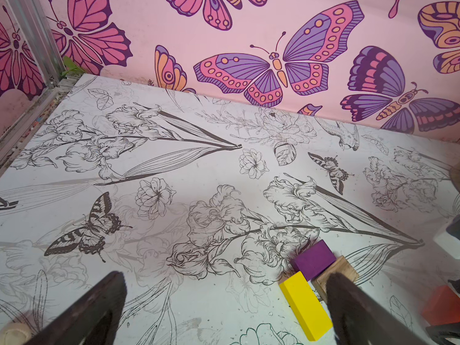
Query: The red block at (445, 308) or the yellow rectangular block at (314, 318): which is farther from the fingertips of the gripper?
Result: The red block
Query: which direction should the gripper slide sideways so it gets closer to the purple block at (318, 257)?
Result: Right
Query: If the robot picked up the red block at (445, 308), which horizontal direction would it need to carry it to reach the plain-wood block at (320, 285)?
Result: Left
